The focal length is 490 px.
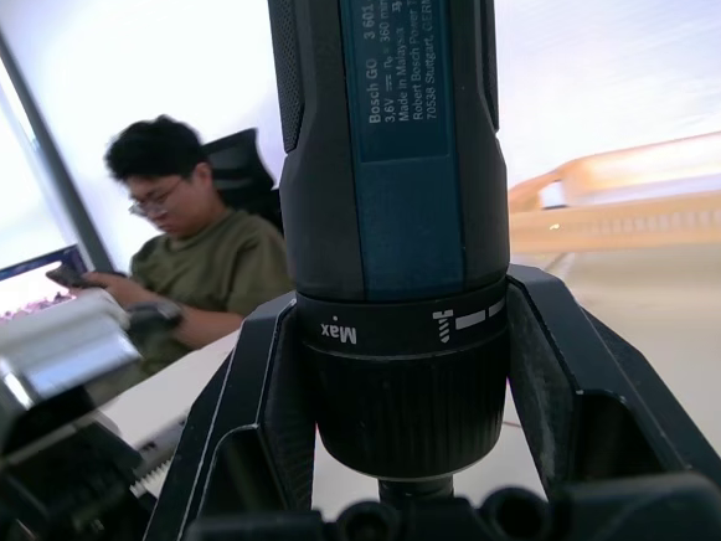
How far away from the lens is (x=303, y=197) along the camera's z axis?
7.2cm

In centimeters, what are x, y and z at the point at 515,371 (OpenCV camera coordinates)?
(2.6, 1.7, 8.1)

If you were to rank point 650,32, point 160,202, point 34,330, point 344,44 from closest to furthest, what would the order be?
1. point 344,44
2. point 34,330
3. point 650,32
4. point 160,202

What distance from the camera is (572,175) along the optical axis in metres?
0.65

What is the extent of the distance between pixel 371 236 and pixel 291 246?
16 mm

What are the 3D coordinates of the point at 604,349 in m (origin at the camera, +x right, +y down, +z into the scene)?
(0.033, 0.010, 0.064)

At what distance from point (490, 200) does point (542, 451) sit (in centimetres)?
3.7

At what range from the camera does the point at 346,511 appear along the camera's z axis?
5.5 cm

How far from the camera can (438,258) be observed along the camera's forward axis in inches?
2.75

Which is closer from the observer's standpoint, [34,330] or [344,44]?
[344,44]

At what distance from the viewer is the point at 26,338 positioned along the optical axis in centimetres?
13.9

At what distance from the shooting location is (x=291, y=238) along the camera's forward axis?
0.08m

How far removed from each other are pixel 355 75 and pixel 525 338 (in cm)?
4.6

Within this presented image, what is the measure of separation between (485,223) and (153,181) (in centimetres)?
103.5

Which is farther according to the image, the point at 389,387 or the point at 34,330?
the point at 34,330

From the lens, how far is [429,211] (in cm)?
6.8

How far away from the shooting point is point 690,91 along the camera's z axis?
1.831ft

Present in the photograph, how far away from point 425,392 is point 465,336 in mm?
11

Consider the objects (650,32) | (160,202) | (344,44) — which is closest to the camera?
(344,44)

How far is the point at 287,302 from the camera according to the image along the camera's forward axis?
0.291 feet

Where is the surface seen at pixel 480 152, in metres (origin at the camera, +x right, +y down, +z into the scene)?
(0.017, -0.017, 0.069)

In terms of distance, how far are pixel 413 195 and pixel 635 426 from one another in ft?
0.13

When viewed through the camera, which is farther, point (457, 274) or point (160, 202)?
point (160, 202)
